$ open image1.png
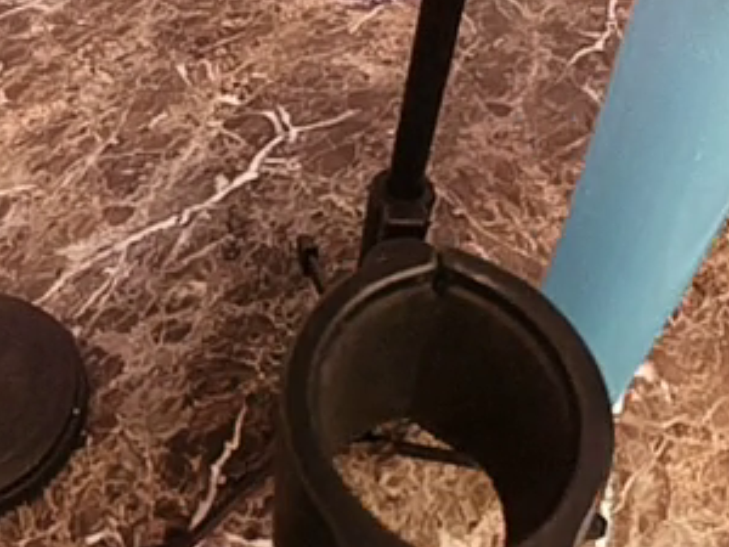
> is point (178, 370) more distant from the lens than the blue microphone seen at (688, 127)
Yes.
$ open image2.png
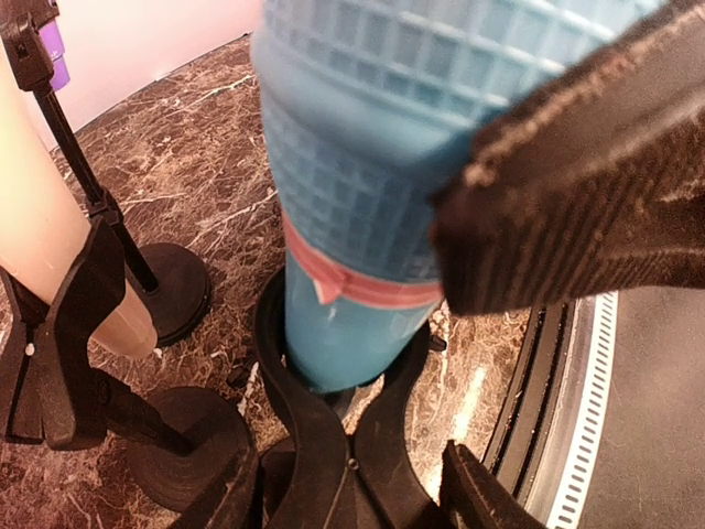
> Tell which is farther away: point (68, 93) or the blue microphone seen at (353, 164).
point (68, 93)
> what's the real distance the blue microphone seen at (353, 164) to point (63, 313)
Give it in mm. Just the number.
111
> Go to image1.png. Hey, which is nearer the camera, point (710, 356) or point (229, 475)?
point (229, 475)
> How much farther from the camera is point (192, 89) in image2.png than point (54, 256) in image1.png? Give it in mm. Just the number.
159
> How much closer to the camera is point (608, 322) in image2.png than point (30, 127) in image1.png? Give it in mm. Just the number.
82
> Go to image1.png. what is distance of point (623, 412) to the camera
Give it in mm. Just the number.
385
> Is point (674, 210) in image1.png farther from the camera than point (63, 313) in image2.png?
Yes.
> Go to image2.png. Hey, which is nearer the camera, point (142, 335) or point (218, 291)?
point (142, 335)
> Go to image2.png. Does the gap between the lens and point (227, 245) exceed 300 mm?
Yes.
